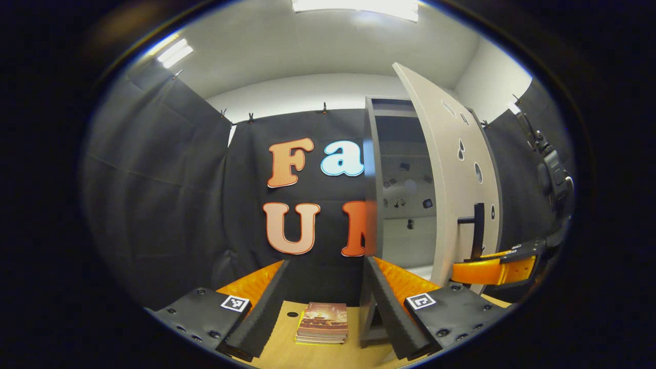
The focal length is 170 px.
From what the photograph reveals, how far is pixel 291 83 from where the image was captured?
1751 millimetres

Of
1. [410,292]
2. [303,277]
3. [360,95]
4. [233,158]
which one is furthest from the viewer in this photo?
[360,95]

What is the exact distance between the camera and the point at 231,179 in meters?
0.912

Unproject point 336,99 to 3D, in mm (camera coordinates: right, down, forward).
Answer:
(114, -1160, 1681)

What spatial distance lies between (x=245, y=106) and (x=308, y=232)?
199.4cm

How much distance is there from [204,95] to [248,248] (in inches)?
112.33

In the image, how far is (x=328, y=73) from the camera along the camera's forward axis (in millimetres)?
1787

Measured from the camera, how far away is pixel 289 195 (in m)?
0.872

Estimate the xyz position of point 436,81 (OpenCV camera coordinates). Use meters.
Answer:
(1.572, -1.713, 1.474)

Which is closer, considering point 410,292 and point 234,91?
point 410,292

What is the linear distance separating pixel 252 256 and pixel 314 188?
2.012 ft

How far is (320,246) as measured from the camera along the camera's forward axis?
769 mm

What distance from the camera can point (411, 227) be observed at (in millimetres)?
589

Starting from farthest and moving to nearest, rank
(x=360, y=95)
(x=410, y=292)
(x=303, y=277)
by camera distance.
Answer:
(x=360, y=95)
(x=303, y=277)
(x=410, y=292)

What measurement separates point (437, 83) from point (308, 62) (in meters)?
1.854

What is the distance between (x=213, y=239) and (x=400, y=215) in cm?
97.3

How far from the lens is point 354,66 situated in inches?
63.86

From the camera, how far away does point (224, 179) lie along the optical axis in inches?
35.78

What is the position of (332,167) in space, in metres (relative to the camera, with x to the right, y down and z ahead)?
(0.031, -0.113, 0.895)

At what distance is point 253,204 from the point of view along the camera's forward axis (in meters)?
0.896

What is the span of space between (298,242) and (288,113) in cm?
102.7

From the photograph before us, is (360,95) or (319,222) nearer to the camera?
(319,222)

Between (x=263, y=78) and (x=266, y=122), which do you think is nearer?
(x=266, y=122)
